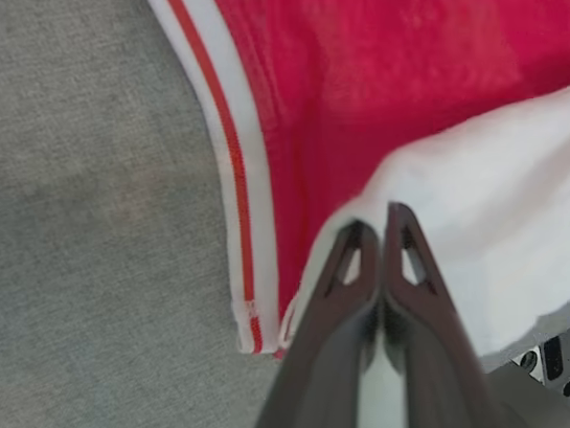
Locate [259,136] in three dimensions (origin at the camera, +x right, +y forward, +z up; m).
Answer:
(-0.008, 0.167, 0.025)

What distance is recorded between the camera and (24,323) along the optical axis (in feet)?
0.558

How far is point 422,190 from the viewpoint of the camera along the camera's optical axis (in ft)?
0.405

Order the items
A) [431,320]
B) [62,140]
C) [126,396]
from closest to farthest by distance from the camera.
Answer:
[431,320] → [62,140] → [126,396]

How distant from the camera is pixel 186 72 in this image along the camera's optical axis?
6.16 inches

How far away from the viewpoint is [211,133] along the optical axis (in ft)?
0.538

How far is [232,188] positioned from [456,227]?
0.247ft

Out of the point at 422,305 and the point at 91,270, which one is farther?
the point at 91,270

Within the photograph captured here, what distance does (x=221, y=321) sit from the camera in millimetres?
189

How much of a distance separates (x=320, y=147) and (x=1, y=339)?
115mm

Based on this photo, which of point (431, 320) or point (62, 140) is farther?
point (62, 140)

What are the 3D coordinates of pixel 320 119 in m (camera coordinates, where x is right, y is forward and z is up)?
(0.012, 0.170, 0.032)

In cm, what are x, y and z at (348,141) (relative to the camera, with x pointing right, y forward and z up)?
(2.2, 17.3, 2.5)

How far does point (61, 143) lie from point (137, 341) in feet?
0.230

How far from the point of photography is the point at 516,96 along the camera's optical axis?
0.184 metres

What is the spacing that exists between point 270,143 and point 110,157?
0.156ft

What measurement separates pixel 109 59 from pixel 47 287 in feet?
0.234

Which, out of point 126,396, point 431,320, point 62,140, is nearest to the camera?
point 431,320

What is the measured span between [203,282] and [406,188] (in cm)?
8.7

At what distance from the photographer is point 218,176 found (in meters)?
0.169

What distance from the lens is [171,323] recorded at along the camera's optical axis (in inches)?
7.25

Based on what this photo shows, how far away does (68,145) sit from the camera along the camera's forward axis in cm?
15.5
